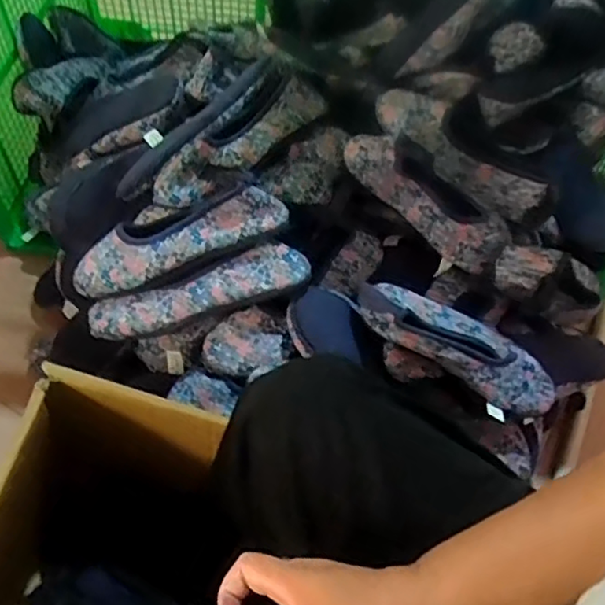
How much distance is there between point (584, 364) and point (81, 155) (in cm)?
81.7

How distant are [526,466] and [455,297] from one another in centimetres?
22.7

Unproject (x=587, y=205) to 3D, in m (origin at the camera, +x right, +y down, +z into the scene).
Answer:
(0.419, -0.143, 0.921)

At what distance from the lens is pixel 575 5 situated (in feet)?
2.73

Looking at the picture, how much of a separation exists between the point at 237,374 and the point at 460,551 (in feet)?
1.33

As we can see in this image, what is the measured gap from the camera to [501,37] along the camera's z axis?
0.86 metres

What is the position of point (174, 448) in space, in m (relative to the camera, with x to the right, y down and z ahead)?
(-0.146, 0.165, 0.715)

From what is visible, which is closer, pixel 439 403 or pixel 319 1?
pixel 439 403

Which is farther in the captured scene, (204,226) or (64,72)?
(64,72)

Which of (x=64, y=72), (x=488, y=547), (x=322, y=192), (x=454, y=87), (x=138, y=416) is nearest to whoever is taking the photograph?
(x=488, y=547)

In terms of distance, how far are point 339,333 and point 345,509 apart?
299mm

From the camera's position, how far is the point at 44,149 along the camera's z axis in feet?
3.41

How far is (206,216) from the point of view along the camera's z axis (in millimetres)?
713

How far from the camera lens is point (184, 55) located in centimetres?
99.7

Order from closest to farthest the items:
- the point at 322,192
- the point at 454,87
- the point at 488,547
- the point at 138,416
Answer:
the point at 488,547
the point at 138,416
the point at 322,192
the point at 454,87

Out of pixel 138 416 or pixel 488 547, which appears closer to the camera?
pixel 488 547

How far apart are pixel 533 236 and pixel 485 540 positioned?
24.84 inches

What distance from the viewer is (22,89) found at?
3.152 feet

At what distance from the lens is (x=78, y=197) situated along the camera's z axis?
2.670 feet

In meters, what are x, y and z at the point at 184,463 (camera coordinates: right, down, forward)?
(-0.135, 0.184, 0.720)

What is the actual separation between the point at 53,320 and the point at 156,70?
1.458 feet

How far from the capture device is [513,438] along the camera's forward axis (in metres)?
0.79

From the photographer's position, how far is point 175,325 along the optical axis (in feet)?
2.38
